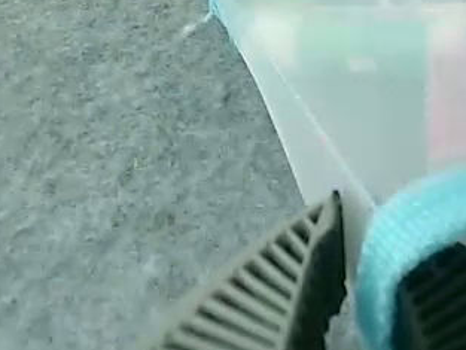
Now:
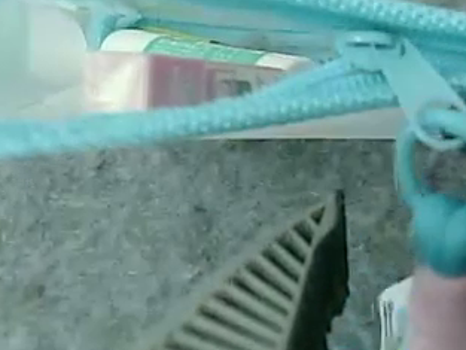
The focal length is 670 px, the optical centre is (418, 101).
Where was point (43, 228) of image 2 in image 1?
[173, 157]
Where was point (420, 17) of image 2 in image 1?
moved
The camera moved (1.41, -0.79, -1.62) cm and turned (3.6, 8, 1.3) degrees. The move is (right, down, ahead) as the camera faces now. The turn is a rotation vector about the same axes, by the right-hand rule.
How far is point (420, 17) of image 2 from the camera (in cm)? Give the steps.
Same point in image 1: it moved, so can't triangulate
Estimated depth ≈ 11.8 cm
